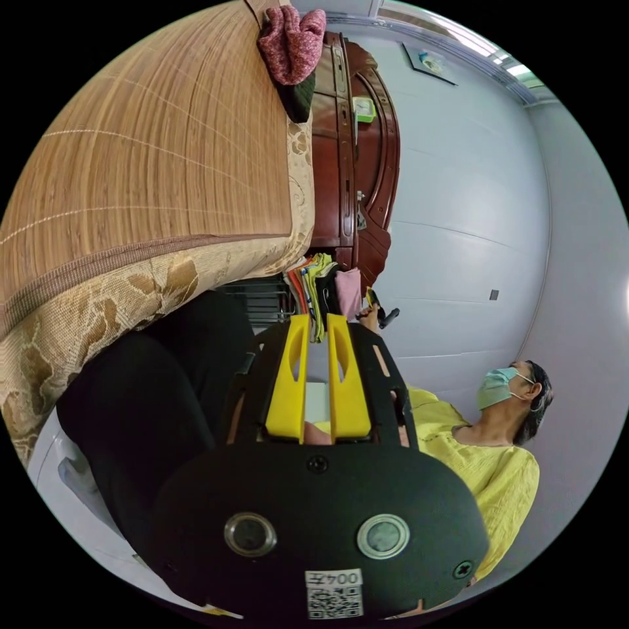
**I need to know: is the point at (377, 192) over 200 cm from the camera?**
no

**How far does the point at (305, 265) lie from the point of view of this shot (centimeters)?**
roughly 105.4 cm

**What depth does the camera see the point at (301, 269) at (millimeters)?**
roughly 997 mm

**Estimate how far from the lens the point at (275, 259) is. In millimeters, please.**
roughly 793 mm

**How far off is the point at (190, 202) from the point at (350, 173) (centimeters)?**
roughly 125.7 cm

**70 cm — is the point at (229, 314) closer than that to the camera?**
yes

